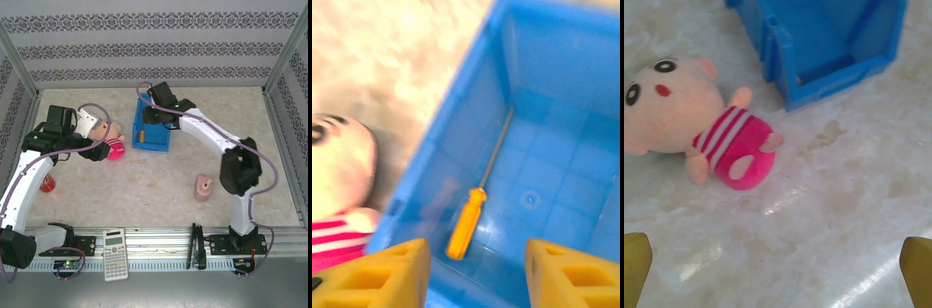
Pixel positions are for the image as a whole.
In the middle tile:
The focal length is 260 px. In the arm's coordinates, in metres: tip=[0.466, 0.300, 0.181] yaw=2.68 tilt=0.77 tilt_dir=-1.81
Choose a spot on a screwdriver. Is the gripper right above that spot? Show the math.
Screwdriver: at (468, 218)
Where the gripper would land: (511, 240)
Gap right in the image ≈ -0.039 m
Gap up in the image ≈ 0.021 m
Image right, in the arm's axes = (cos(yaw), sin(yaw)) = (cos(2.68), sin(2.68)) = (-0.895, 0.445)
Image up, in the arm's axes = (-sin(yaw), cos(yaw)) = (-0.445, -0.895)
Move = gap right * image right + gap up * image up = -0.039 * (-0.895, 0.445) + 0.021 * (-0.445, -0.895) = (0.026, -0.036) m
Target = tip + move = (0.466, 0.300) + (0.026, -0.036) = (0.492, 0.264) m
Distance to move = sqrt(0.026^2 + (-0.036)^2) = 0.044 m
Lined up (within 0.02 m)? 0.044 >= 0.02, so no
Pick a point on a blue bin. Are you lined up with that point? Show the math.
Blue bin: at (573, 81)
Where the gripper would land: (511, 240)
Gap right in the image ≈ 0.065 m
Gap up in the image ≈ 0.136 m
Image right, in the arm's axes = (cos(yaw), sin(yaw)) = (cos(2.68), sin(2.68)) = (-0.895, 0.445)
Image up, in the arm's axes = (-sin(yaw), cos(yaw)) = (-0.445, -0.895)
Move = gap right * image right + gap up * image up = 0.065 * (-0.895, 0.445) + 0.136 * (-0.445, -0.895) = (-0.119, -0.093) m
Target = tip + move = (0.466, 0.300) + (-0.119, -0.093) = (0.347, 0.207) m
Distance to move = sqrt((-0.119)^2 + (-0.093)^2) = 0.151 m
Lined up (within 0.02 m)? 0.151 >= 0.02, so no
